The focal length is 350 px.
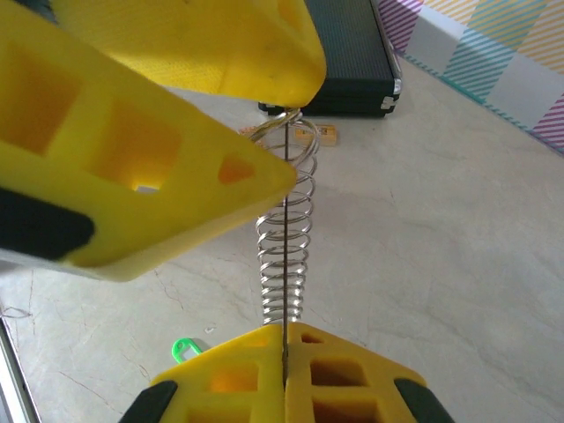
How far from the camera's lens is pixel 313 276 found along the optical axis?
0.39m

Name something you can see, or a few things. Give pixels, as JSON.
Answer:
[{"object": "sprung keyring", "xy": [301, 231]}, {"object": "key", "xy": [285, 264]}]

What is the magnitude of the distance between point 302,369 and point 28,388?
37.6 cm

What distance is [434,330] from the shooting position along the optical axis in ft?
1.19

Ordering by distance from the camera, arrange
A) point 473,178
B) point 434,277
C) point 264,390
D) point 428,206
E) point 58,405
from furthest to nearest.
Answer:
1. point 473,178
2. point 428,206
3. point 434,277
4. point 58,405
5. point 264,390

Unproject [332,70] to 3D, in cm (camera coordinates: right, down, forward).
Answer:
(7.9, -20.3, 49.5)

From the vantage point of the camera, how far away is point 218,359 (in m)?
0.07

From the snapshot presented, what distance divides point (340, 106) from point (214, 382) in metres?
0.49

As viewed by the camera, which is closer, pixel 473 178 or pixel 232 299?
pixel 232 299

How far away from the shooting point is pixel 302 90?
79 mm

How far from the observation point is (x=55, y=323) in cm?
35.7

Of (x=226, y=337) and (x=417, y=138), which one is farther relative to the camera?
(x=417, y=138)

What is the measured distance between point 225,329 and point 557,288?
1.234ft

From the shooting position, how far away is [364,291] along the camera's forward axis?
0.38m

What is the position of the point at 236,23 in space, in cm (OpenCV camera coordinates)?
(-0.8, -3.6, 6.6)

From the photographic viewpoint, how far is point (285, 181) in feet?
0.20

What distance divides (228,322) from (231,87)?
12.44 inches

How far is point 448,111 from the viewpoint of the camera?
55.3 cm
